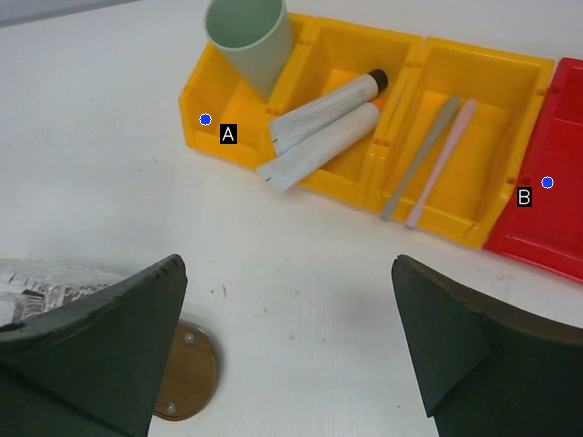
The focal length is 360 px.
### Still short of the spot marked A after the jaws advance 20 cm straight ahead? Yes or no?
yes

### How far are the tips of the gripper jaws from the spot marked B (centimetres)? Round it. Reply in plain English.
Something like 34 cm.

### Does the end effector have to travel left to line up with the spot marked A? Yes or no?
yes

